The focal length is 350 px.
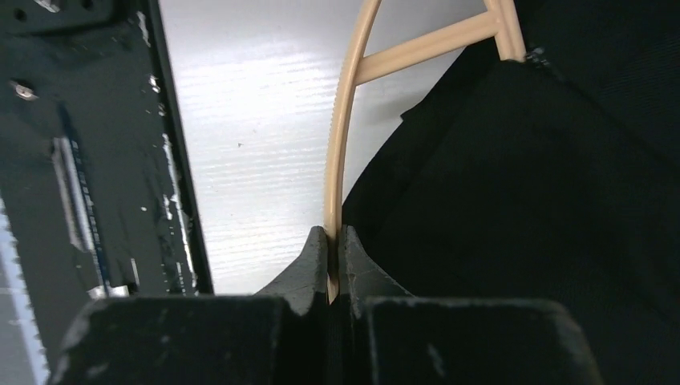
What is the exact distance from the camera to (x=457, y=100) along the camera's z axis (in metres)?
0.189

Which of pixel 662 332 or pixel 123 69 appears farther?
pixel 123 69

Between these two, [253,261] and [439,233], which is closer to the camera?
[439,233]

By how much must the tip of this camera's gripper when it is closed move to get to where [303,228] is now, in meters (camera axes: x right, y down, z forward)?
(-0.019, 0.005, 0.061)

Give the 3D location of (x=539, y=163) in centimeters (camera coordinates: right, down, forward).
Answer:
(10.5, -1.6, 17.9)

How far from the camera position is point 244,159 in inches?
8.12

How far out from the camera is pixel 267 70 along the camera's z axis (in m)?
0.198

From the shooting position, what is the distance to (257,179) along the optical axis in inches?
8.18

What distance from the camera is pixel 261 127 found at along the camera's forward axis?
20.3 cm

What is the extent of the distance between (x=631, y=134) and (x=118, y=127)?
0.285 m

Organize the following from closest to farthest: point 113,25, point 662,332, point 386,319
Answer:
point 386,319 < point 662,332 < point 113,25

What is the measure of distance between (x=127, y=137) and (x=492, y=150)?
21.0 centimetres

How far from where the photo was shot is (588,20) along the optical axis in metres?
0.178

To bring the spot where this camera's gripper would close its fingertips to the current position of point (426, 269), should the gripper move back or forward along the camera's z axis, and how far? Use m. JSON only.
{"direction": "forward", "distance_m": 0.038}

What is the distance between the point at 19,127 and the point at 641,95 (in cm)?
35.0

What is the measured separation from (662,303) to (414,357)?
21.0 centimetres

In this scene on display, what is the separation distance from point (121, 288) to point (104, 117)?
10.8 cm

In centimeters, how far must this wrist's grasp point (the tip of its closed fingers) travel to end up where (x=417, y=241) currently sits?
6.1

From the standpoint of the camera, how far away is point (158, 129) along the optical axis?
0.676ft

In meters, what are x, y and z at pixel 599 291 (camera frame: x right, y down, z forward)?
(0.132, 0.049, 0.174)

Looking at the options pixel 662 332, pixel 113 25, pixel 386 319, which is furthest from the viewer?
pixel 113 25

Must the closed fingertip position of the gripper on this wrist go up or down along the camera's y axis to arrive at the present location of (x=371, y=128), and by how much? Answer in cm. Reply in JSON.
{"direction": "up", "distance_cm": 5.4}

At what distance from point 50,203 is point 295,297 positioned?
8.69 inches

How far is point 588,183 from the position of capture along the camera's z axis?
17.6cm

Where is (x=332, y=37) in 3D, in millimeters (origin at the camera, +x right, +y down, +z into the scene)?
(-3, -87, 192)

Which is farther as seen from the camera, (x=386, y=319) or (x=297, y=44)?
(x=297, y=44)

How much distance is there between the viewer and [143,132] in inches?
8.13
